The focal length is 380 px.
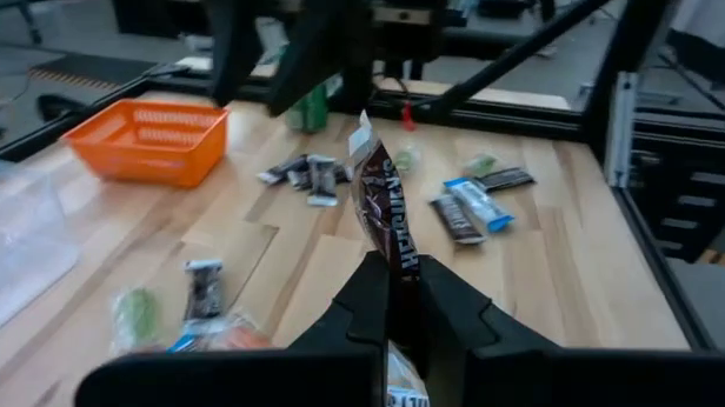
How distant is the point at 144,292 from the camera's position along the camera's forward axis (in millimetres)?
310

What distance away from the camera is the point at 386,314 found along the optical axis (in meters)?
0.071

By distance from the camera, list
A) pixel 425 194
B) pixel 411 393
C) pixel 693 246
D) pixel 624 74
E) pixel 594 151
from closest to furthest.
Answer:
pixel 411 393
pixel 425 194
pixel 624 74
pixel 594 151
pixel 693 246

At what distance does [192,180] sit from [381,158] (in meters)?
0.382

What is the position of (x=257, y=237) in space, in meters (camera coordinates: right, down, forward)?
(-0.104, 0.033, 0.379)

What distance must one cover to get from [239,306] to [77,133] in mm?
295

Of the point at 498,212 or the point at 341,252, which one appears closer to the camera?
the point at 341,252

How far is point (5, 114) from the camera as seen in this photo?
99.72 inches

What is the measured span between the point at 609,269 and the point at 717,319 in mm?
87

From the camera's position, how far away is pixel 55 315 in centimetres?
30.0

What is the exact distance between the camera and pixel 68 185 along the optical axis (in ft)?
1.439

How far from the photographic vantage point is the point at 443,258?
14.21 inches

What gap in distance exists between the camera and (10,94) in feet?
9.066

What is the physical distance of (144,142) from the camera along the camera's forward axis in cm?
50.9

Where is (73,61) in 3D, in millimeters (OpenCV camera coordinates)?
(-2502, -1228, 3301)

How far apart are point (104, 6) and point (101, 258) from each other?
18.040 ft

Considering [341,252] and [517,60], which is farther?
[517,60]
